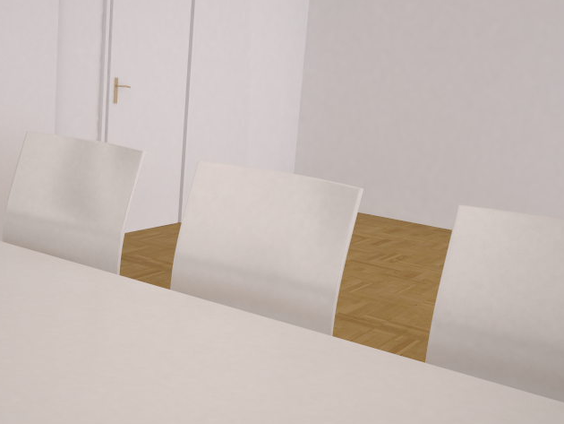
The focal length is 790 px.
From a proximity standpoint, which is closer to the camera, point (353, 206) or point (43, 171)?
point (353, 206)

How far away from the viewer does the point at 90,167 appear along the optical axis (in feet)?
7.48

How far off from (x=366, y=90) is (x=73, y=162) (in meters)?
4.54

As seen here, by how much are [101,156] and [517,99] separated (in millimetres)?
4368

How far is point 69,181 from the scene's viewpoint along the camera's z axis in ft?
7.55

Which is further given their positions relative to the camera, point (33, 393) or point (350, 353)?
point (350, 353)

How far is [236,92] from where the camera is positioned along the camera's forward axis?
6090 mm

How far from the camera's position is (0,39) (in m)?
3.98

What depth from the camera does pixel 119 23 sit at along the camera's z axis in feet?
16.0

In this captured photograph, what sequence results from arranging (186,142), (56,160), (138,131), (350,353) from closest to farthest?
(350,353), (56,160), (138,131), (186,142)

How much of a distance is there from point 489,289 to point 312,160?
5.30 meters

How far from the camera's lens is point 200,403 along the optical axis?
1098 mm

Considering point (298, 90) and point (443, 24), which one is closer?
point (443, 24)

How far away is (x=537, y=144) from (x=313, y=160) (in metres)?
1.90

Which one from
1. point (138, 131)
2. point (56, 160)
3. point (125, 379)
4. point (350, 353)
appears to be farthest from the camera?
point (138, 131)

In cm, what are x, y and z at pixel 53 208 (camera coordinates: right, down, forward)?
(-67, -1, 231)

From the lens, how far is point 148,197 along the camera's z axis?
538cm

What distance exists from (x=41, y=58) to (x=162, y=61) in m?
1.17

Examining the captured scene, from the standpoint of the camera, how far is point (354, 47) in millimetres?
6589

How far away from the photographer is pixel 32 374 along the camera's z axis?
1.14 m

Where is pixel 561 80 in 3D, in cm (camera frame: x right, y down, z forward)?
(201, -95, 576)

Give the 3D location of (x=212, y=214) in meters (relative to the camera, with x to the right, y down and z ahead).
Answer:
(-0.18, 0.01, 2.02)

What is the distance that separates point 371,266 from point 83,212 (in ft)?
9.58
